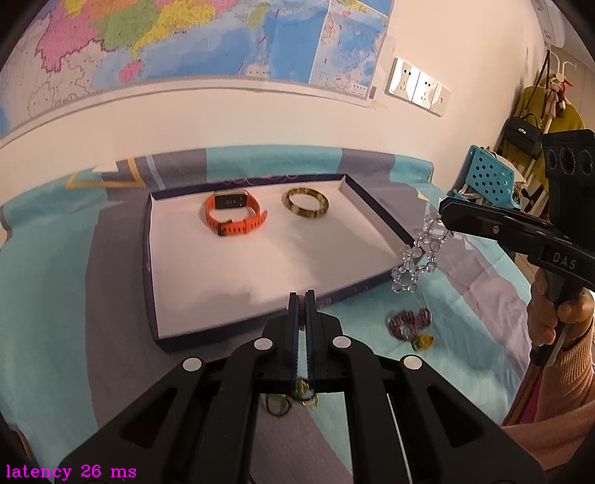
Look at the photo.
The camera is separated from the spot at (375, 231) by 12.4 inches.
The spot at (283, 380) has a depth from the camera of 2.5 inches.
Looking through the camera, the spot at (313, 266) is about 9.6 inches away.
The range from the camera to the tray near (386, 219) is 12.0 inches.
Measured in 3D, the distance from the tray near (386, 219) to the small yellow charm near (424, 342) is 6.9 inches.
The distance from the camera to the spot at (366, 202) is 13.1 inches.
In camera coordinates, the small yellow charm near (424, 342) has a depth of 7.5 inches.
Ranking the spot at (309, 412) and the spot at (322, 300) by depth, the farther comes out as the spot at (322, 300).
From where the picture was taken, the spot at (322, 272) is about 9.4 inches away.
